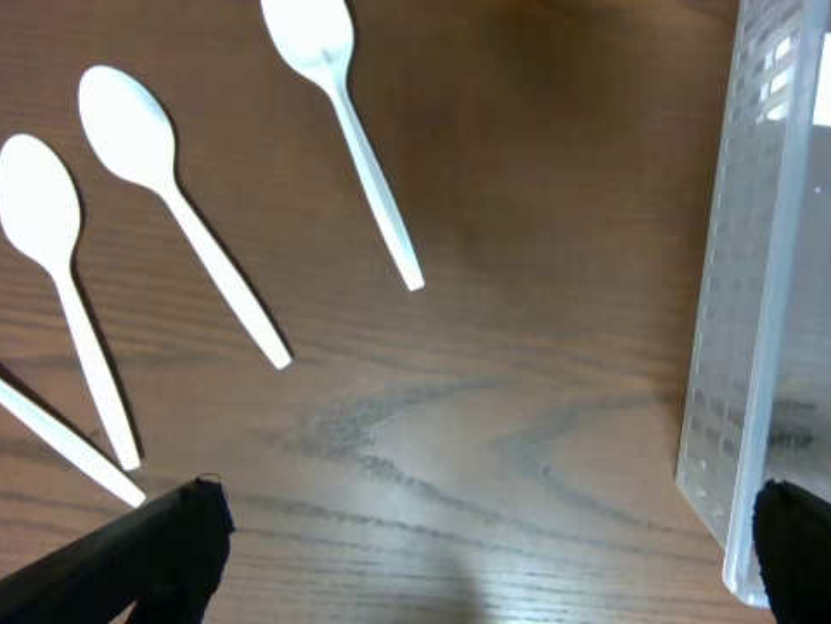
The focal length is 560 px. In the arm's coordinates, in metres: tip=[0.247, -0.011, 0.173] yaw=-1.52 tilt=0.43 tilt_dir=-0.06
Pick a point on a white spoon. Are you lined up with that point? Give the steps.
White spoon: pixel (37, 193)
Going straight down, the gripper lands at: (464, 370)
Offset right in the image ≈ -0.206 m
Offset up in the image ≈ 0.085 m
Image right, in the arm's axes = (cos(yaw), sin(yaw)) = (cos(-1.52), sin(-1.52)) = (0.051, -0.999)
Image up, in the arm's axes = (-sin(yaw), cos(yaw)) = (0.999, 0.051)
Move = offset right · image right + offset up · image up = -0.206 · (0.051, -0.999) + 0.085 · (0.999, 0.051) = (0.074, 0.210) m
Goal = tip + move = (0.247, -0.011) + (0.074, 0.210) = (0.321, 0.199) m
Distance to move = √(0.074² + 0.210²) = 0.223 m
Lined up (within 0.02 m)? 0.223 ≥ 0.02, so no
